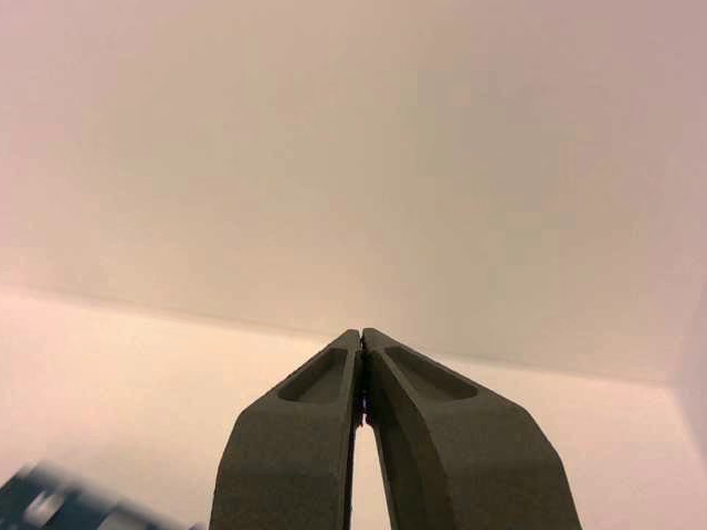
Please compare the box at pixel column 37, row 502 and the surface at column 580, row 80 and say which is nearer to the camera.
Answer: The box at pixel column 37, row 502.
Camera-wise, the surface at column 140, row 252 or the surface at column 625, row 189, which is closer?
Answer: The surface at column 625, row 189.
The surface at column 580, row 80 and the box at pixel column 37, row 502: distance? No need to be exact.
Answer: 632 millimetres.
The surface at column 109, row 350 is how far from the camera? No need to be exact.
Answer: 679 millimetres.
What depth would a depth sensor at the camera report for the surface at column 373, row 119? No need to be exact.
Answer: 533 millimetres.
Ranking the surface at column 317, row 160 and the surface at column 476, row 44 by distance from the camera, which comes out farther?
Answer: The surface at column 317, row 160.
